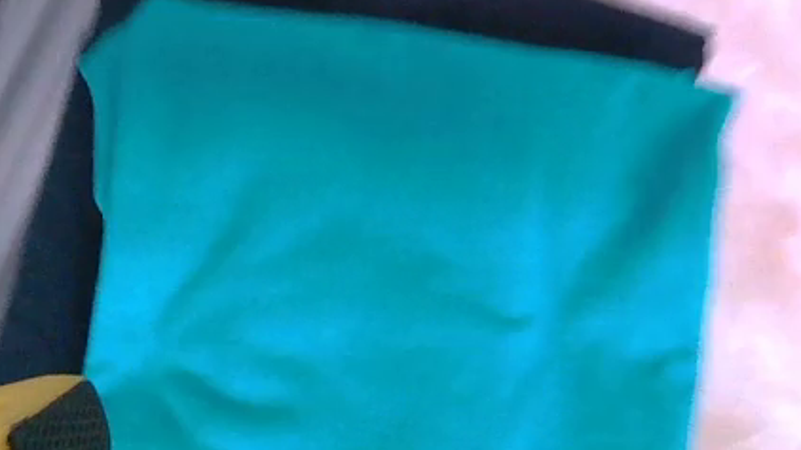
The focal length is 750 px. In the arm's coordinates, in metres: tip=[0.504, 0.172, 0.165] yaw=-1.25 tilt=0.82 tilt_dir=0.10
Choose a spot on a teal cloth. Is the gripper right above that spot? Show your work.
Teal cloth: at (395, 337)
Going straight down, the gripper lands at: (391, 416)
Error right in the picture ≈ 0.001 m
Error up in the picture ≈ 0.019 m
Picture right, in the arm's axes = (cos(yaw), sin(yaw)) = (cos(-1.25), sin(-1.25)) = (0.315, -0.949)
Picture up, in the arm's axes = (-sin(yaw), cos(yaw)) = (0.949, 0.315)
Move = error right × picture right + error up × picture up = 0.001 × (0.315, -0.949) + 0.019 × (0.949, 0.315) = (0.018, 0.005) m
Goal = tip + move = (0.504, 0.172) + (0.018, 0.005) = (0.522, 0.177) m
Distance to move = √(0.018² + 0.005²) = 0.019 m
Lined up (within 0.02 m)? 0.019 < 0.02, so yes
